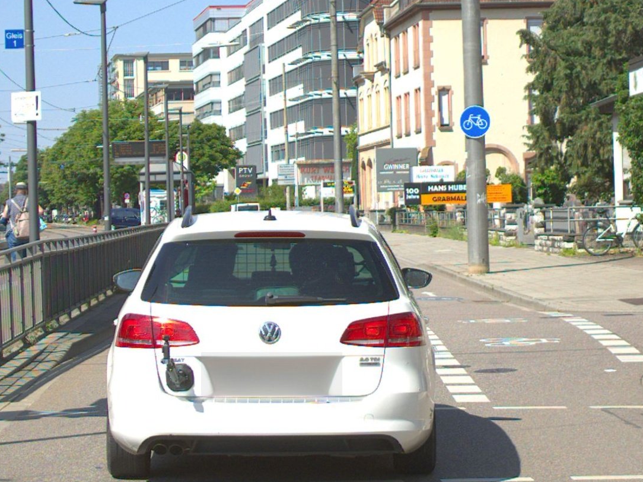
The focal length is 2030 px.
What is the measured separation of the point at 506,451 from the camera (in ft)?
40.3

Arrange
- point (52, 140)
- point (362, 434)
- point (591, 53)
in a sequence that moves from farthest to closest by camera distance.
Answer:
point (591, 53) > point (52, 140) > point (362, 434)

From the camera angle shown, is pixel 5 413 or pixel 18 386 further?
pixel 18 386

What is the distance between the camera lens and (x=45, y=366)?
17867 millimetres

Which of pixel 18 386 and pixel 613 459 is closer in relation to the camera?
pixel 613 459

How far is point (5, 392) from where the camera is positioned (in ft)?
51.0

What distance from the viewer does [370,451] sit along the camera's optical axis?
31.6 ft

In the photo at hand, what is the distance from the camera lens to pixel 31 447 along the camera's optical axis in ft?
41.2

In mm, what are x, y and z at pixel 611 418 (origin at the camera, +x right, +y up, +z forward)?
(2001, -1220, 14061)

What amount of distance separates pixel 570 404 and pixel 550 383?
1.80 meters

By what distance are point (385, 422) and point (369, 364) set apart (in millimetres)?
286

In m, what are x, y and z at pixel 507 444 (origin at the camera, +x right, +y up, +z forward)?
(1.16, -1.25, 12.66)

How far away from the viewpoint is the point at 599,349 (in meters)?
18.8

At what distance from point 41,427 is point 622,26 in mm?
51355

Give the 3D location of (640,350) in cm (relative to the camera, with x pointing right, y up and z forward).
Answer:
(292, -99, 1865)

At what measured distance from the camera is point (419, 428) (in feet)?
31.9

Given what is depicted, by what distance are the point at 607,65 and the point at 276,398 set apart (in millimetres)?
53997

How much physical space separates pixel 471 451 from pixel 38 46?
35.7ft

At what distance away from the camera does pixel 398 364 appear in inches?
385

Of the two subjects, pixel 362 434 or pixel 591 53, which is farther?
pixel 591 53

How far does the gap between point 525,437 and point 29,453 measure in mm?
3118

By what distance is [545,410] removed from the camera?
14.3m

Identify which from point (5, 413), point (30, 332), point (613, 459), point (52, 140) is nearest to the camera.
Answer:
point (613, 459)
